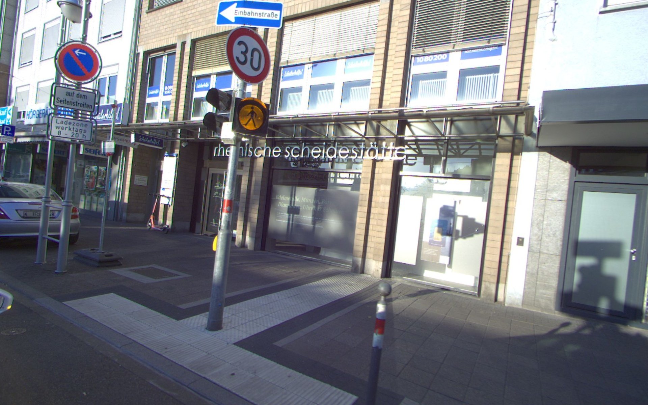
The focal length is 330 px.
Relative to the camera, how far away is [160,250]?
8.18 meters

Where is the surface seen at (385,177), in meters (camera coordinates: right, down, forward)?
(1.33, -0.73, 7.34)

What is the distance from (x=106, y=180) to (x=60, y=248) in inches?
323

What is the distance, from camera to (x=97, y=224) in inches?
456

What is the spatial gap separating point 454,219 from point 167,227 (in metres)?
8.55

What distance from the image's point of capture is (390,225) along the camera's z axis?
7465 millimetres

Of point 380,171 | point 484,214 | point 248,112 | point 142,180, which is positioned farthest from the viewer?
point 142,180

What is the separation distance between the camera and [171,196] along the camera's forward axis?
11107mm

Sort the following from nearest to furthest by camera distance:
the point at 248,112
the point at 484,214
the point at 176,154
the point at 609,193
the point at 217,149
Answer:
1. the point at 248,112
2. the point at 609,193
3. the point at 484,214
4. the point at 217,149
5. the point at 176,154

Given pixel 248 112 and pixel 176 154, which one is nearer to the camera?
pixel 248 112

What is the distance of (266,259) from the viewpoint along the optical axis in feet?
26.8

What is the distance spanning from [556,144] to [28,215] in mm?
9908

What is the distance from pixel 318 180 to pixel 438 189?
11.0m

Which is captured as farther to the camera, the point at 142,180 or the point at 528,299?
the point at 142,180

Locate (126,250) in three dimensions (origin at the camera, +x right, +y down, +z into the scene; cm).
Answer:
(-464, 88, 775)

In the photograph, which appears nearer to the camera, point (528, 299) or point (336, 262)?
point (528, 299)

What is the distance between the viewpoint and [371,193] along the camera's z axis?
7639 mm

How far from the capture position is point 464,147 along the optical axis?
8.00m

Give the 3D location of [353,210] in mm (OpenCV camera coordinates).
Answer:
(690, -26, 8300)

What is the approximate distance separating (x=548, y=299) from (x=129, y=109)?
1427 cm

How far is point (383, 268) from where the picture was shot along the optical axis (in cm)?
735

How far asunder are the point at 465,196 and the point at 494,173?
164 centimetres

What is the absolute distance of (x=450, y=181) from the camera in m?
8.12
